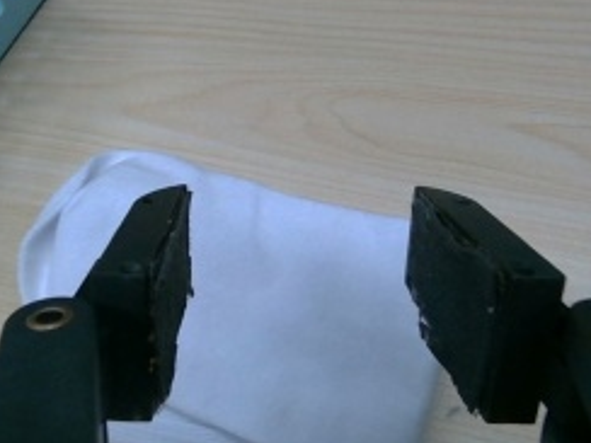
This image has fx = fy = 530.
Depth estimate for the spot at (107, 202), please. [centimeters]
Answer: 19.1 centimeters
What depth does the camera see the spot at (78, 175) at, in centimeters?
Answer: 20.0 centimeters
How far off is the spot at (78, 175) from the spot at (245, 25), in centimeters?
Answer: 10.8 centimeters
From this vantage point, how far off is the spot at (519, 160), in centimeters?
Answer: 19.8 centimeters
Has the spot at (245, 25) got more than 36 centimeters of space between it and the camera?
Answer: no
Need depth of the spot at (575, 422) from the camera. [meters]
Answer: 0.068 meters
